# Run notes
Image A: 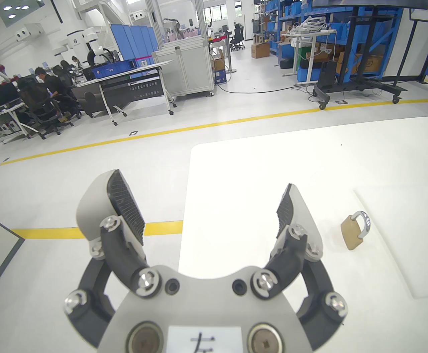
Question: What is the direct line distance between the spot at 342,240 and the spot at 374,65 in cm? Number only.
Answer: 336.3

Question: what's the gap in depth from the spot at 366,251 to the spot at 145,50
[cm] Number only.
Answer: 321.8

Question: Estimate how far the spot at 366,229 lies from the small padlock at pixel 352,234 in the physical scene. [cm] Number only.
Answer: 2.8

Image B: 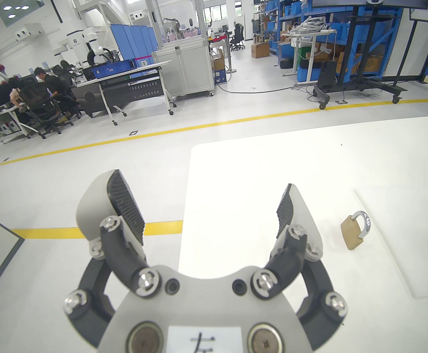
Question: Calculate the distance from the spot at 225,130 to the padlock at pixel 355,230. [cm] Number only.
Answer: 179.3

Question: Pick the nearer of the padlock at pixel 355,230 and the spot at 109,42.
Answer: padlock at pixel 355,230

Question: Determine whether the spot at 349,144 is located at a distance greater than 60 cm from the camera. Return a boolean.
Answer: false

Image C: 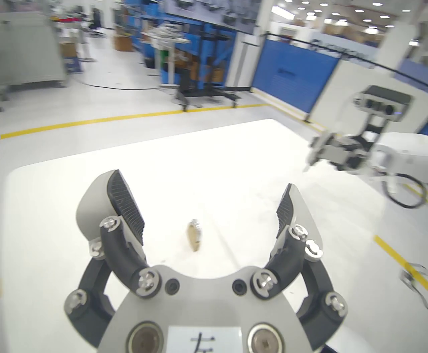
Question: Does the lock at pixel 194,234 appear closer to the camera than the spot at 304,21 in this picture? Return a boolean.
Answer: true

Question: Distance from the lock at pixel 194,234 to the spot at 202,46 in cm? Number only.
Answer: 270.1

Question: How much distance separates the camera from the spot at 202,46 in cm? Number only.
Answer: 217.0

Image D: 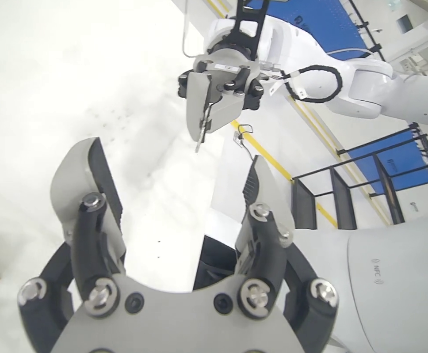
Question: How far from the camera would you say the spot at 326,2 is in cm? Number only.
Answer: 231.6

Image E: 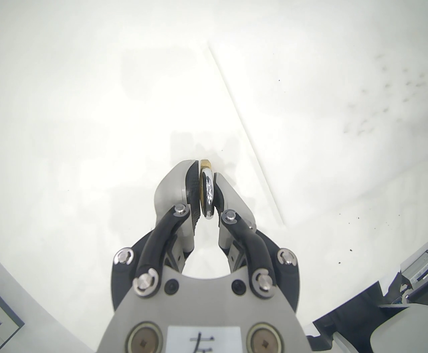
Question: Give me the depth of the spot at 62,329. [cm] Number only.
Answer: 20.8

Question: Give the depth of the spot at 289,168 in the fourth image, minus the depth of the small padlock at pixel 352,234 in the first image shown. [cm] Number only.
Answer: 229.1

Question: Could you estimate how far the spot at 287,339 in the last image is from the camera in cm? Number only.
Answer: 4.6

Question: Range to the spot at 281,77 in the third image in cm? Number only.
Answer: 297.3

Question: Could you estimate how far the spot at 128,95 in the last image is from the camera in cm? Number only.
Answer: 14.3

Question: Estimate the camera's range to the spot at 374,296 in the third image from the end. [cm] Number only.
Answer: 30.0

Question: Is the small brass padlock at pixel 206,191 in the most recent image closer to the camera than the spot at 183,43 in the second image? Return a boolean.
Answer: true

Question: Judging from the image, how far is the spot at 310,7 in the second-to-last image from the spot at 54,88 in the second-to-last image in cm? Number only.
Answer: 313.2

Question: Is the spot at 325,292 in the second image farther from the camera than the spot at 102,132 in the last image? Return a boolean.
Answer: false

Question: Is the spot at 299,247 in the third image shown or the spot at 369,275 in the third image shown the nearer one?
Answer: spot at 299,247 in the third image shown

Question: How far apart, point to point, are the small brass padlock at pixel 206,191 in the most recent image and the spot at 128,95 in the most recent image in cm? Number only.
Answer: 11.8

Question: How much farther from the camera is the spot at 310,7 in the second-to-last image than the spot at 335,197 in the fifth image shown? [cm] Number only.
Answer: 220.8

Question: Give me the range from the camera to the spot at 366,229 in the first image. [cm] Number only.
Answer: 21.1

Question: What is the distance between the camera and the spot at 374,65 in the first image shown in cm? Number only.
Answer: 207.3

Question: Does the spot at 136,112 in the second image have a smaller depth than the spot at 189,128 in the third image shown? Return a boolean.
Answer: false

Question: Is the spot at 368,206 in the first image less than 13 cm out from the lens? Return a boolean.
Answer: false

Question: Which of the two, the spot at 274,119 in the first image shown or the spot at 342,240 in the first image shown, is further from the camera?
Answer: spot at 274,119 in the first image shown

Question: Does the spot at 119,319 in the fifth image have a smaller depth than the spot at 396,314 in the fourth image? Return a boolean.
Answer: true

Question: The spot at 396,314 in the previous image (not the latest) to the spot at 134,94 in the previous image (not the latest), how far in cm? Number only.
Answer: 53.1

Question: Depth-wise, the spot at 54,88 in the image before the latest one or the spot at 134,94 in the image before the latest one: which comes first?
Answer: spot at 54,88 in the image before the latest one

